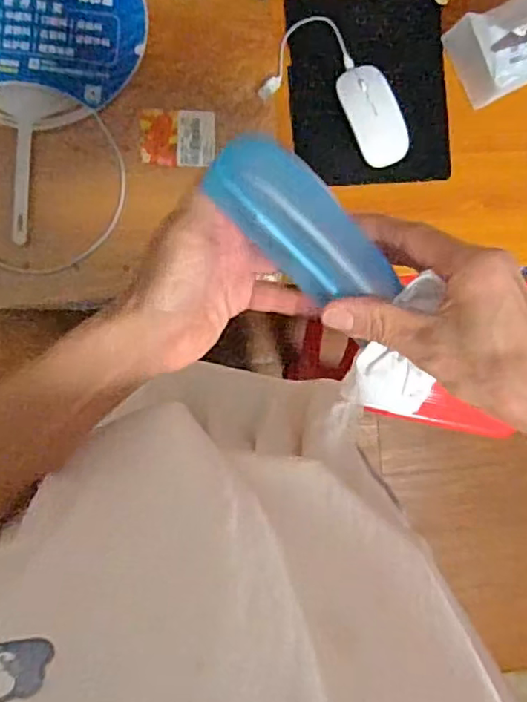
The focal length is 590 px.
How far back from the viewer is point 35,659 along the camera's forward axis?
21.8cm

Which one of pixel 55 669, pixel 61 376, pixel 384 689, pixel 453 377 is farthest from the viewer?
pixel 61 376

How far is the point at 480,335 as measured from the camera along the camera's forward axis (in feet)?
0.965

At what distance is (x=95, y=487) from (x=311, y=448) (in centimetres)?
17.9

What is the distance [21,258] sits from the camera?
636 millimetres

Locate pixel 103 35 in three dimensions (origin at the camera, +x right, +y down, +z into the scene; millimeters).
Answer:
(-167, -332, 616)

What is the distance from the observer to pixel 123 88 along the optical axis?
2.045 ft

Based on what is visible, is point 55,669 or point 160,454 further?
point 160,454

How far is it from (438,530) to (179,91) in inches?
45.67

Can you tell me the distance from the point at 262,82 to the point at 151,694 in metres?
0.590

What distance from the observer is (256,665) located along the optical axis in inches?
8.81

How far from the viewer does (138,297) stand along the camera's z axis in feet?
1.081

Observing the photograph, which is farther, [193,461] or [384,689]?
[193,461]

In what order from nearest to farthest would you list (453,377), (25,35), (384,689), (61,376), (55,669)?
(55,669)
(384,689)
(453,377)
(61,376)
(25,35)

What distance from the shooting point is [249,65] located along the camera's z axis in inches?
24.80

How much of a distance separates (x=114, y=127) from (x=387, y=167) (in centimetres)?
29.7

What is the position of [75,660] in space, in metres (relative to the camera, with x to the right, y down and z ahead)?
(-0.065, 0.108, 0.219)

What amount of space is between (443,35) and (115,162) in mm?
384

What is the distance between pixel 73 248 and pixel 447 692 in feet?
1.760

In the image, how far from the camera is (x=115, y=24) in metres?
0.614

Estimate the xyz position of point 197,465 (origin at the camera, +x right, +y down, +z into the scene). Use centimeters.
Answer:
(-3.6, 6.2, 33.2)

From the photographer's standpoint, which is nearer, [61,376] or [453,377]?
[453,377]

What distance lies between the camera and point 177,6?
2.021 ft
